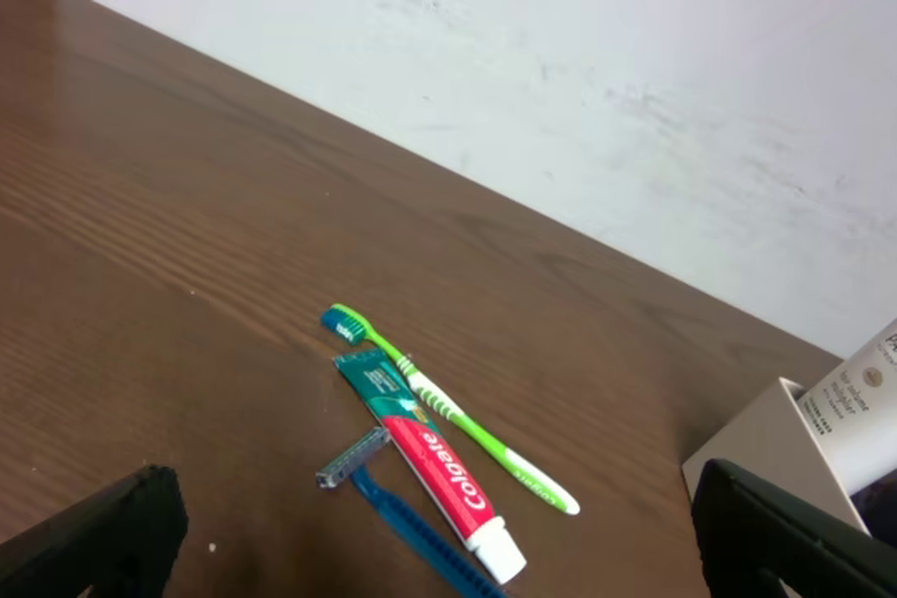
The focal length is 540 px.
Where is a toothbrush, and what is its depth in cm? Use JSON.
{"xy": [343, 318], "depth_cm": 33.3}
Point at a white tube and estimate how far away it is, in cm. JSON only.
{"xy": [877, 407], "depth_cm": 25.6}
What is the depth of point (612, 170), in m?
0.557
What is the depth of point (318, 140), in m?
0.533
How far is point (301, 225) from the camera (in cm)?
41.2
